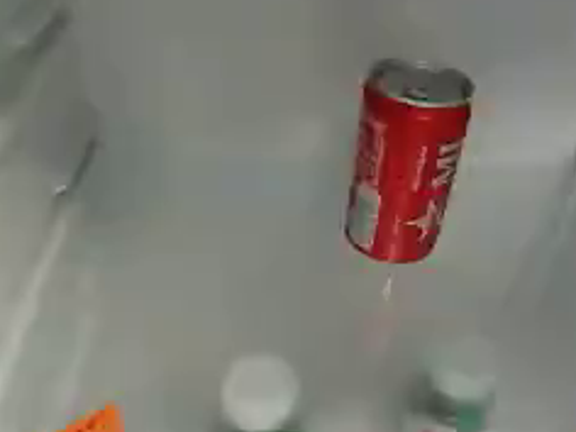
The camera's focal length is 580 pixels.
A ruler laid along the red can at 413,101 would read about 111 millimeters.
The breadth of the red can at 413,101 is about 53 millimeters.
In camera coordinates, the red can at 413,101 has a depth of 289 millimeters.
